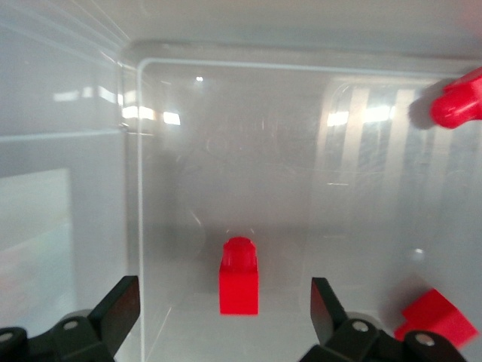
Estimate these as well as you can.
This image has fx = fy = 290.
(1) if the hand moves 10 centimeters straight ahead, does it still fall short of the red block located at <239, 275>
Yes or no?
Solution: no
